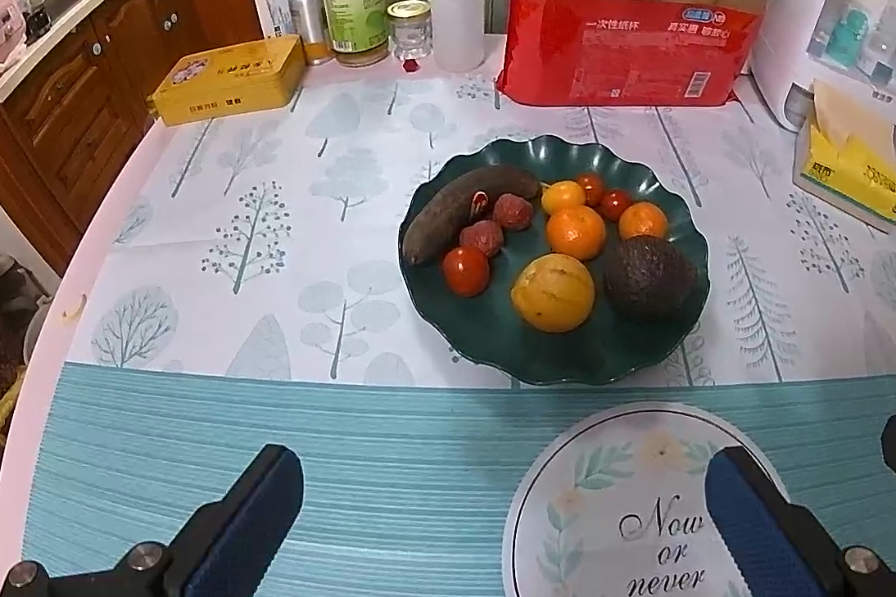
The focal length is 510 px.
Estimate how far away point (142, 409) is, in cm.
31.6
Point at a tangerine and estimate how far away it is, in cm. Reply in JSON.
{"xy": [575, 232], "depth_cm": 36.8}
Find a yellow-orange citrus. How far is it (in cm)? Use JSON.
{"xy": [552, 293], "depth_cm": 32.3}
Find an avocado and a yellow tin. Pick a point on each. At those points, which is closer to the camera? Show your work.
Avocado: pixel (646, 278), depth: about 33.2 cm
Yellow tin: pixel (227, 80), depth: about 47.7 cm
Compare the depths: 33.2 < 47.7
Closer to the camera: avocado
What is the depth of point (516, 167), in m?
0.418
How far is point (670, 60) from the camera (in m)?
0.464
